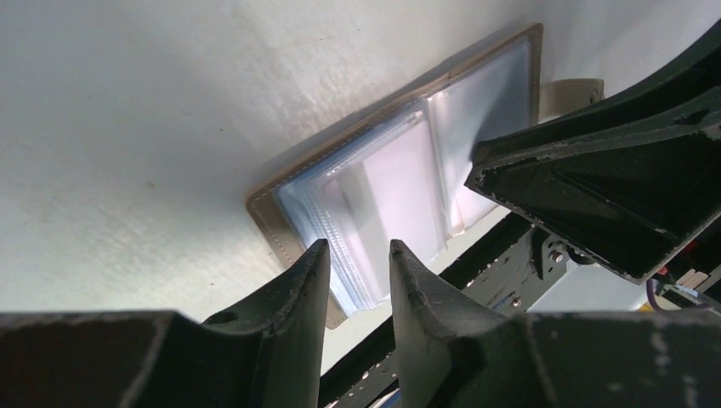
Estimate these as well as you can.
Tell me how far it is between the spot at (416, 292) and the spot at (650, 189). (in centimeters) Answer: approximately 11.7 centimetres
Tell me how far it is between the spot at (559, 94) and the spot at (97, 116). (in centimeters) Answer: approximately 21.6 centimetres
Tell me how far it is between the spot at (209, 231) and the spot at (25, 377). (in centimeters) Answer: approximately 11.3 centimetres
